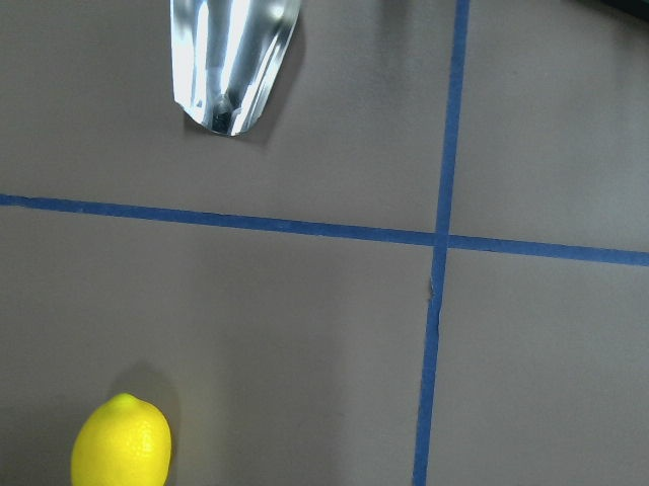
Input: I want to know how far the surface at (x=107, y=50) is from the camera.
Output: ~38.3 cm
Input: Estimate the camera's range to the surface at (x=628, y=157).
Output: ~34.2 cm
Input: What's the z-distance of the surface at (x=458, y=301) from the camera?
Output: ~35.0 cm
